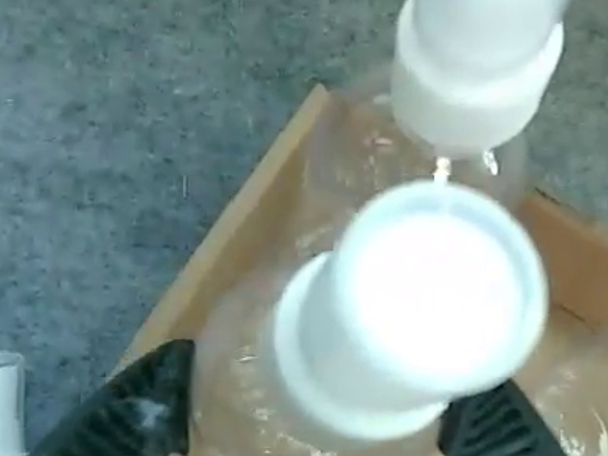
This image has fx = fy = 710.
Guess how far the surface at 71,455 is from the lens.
about 8.8 centimetres

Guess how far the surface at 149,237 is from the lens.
about 20.9 centimetres

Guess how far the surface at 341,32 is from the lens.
about 24.6 centimetres

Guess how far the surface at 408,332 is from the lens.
about 5.5 centimetres

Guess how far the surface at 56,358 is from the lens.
about 19.3 centimetres

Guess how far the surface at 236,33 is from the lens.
about 24.0 centimetres

